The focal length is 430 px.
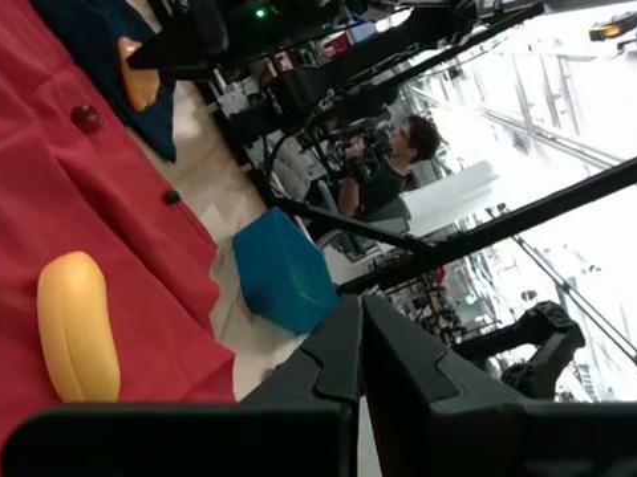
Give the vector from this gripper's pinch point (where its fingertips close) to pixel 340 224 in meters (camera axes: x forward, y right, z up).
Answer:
(0.673, 0.027, 0.045)

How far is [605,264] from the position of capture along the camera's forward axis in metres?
3.927

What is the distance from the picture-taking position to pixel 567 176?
388.4 cm

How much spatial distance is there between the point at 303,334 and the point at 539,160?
4211mm

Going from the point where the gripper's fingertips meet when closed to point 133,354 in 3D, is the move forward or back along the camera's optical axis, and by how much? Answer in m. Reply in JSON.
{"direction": "forward", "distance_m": 0.185}

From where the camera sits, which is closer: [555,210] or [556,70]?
[555,210]

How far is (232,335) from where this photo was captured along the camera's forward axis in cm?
44.9

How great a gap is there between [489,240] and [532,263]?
13.123 feet

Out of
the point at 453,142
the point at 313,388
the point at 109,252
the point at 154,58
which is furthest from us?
the point at 453,142

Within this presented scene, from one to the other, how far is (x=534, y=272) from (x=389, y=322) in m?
4.730

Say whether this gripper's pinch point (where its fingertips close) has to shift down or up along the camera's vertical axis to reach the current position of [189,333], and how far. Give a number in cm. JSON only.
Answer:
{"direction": "down", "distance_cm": 5.8}

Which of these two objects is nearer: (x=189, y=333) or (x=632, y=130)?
(x=189, y=333)

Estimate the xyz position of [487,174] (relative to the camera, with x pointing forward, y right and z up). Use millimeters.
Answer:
(4280, 1700, 645)

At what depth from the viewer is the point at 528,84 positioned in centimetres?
398.9

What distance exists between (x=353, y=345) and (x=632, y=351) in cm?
470.0

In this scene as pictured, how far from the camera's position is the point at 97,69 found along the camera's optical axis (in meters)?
0.400

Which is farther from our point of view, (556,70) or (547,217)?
(556,70)

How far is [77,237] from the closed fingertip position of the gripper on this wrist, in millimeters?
249

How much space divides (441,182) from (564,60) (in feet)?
4.859

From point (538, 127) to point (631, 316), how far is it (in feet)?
6.240

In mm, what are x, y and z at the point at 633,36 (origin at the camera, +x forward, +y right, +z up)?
(2888, 2166, 1390)

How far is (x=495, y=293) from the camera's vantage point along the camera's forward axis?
4.320 metres

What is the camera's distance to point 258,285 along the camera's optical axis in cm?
51.3

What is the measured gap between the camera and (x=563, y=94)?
3.701 m

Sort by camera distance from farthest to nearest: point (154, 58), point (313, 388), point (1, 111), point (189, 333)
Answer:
point (154, 58)
point (189, 333)
point (1, 111)
point (313, 388)

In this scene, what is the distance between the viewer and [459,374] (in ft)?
0.215

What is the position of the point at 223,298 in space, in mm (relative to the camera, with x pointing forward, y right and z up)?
(466, -102, -65)
